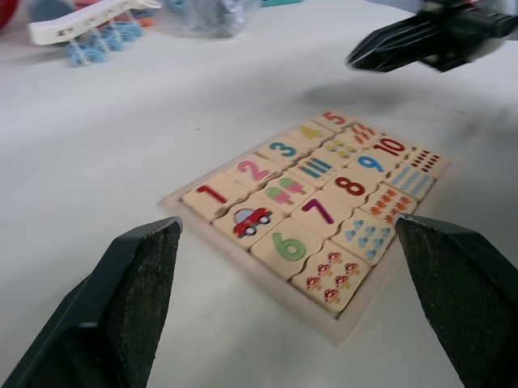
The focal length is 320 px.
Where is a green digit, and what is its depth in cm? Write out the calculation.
Pixel: (294, 256)
Edges: (273, 243), (304, 254)
Span in pixels = sqrt((304 - 273)**2 + (254 - 243)**2) = 33 px
Physical span ~ 1.8 cm
Distance from the camera = focal length * physical span / span in pixels = 320 * 1.8 / 33 = 17.5 cm
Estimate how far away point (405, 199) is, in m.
0.217
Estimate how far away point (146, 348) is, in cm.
7.1
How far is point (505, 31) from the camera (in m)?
0.215
